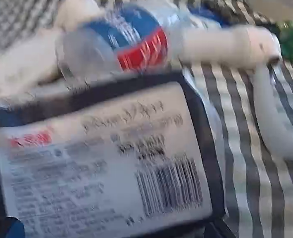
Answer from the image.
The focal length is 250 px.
Question: If you measured straight from the white hose at [283, 141] to point [187, 132] with a ruler, what would you get? Reply in plain English.
Answer: That's roughly 3.9 inches.

Question: Which is closer to where the photo was taken from, the blue-edged tissue pack at [99, 159] or the white hose at [283, 141]? Reply in plain English.
Answer: The blue-edged tissue pack, I think.

Question: Which lies at a shorter distance from the camera: point [28, 86] or point [150, 114]? Reply in plain English.
Answer: I'd say point [150, 114].

Question: How much distance separates the camera from point [278, 188]? Reply in plain English.
Answer: 5.8 inches from the camera.

